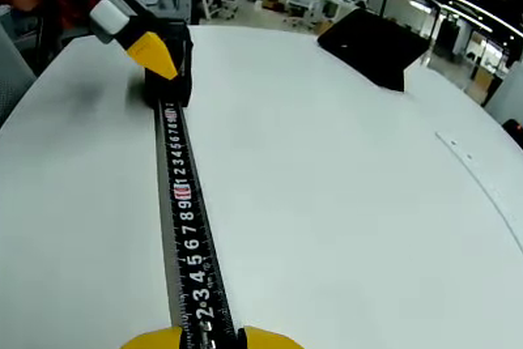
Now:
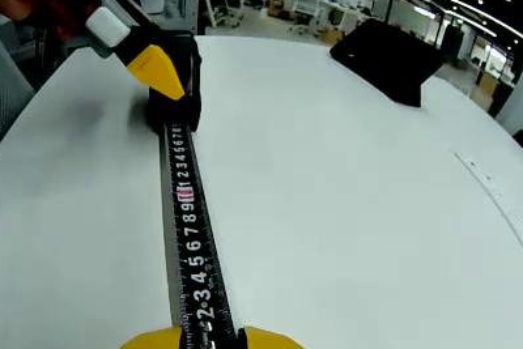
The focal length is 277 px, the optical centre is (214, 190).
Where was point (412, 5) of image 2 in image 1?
[408, 0]
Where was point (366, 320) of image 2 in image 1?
[345, 272]
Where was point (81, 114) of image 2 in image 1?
[81, 95]
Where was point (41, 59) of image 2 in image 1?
[37, 49]
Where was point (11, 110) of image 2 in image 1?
[13, 94]
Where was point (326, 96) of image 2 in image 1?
[311, 80]
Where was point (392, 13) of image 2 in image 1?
[388, 7]
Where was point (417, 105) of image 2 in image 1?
[401, 89]
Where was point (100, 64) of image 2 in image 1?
[101, 49]
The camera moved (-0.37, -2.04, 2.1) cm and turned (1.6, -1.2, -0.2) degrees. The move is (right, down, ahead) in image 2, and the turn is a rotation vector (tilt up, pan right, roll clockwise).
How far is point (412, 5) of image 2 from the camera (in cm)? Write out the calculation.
In image 1: (408, 0)
Lens distortion: too large to triangulate
Depth by eye ≈ 327.9 cm
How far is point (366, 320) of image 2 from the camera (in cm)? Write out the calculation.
In image 1: (345, 272)
Lens distortion: too large to triangulate
Depth by eye ≈ 13.4 cm
